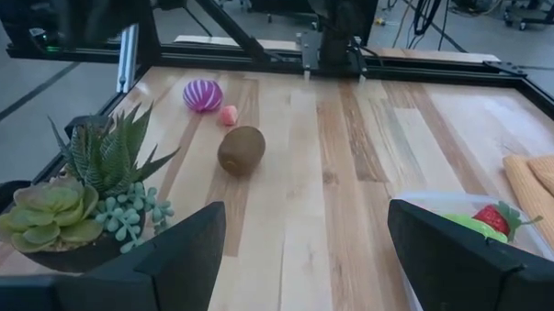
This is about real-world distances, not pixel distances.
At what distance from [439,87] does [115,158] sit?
0.577m

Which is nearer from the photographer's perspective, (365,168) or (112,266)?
(112,266)

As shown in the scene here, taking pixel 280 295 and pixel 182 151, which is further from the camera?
pixel 182 151

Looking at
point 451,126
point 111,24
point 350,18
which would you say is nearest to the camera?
point 111,24

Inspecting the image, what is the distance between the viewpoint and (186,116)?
1.521 feet

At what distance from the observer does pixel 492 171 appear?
39.2cm

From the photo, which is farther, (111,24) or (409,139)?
(409,139)

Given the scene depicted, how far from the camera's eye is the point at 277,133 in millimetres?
437

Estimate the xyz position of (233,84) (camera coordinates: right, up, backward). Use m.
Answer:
(-0.079, 0.129, -0.548)

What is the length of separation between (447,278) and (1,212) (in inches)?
15.39

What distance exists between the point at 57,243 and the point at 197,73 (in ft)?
1.389

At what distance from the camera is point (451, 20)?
3.909m

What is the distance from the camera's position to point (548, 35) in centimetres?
359.3

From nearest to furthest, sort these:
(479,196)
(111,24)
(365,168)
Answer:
(479,196) < (111,24) < (365,168)

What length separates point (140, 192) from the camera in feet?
0.822

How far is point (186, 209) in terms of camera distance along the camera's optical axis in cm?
32.2

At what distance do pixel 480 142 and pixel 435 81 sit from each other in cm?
19.7

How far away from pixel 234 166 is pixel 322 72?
31.7cm

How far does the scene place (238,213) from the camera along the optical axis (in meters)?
0.321

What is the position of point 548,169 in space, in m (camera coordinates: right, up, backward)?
(0.326, -0.017, -0.353)

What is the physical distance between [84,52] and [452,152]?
67.6 centimetres

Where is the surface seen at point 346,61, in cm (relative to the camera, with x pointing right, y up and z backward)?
(13.7, 18.6, -58.9)

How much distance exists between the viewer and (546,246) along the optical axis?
0.244 meters
